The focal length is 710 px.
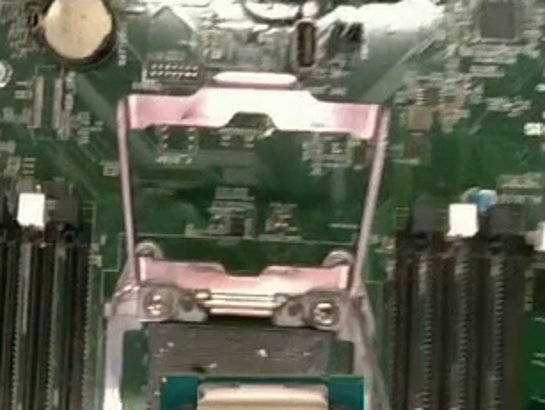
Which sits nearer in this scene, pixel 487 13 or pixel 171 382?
pixel 171 382

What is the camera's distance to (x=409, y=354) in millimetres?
202

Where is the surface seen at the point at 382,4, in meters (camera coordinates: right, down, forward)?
(0.032, -0.059, 0.209)

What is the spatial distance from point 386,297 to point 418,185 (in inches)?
1.32

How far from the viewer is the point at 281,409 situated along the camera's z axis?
158 millimetres

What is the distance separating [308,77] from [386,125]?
0.088 feet

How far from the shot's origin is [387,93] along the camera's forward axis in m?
0.21

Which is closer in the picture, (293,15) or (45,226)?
(45,226)

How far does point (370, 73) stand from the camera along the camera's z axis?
0.682 ft

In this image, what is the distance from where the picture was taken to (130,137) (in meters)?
0.20

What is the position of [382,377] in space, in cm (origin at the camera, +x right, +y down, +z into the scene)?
(3.1, 4.9, 20.2)

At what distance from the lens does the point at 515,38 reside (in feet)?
0.69

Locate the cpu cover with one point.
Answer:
(252, 107)

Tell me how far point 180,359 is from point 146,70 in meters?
0.08

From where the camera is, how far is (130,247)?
0.20 m

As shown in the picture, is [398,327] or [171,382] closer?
[171,382]

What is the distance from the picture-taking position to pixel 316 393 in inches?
6.33

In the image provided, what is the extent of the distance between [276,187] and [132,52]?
0.06 meters
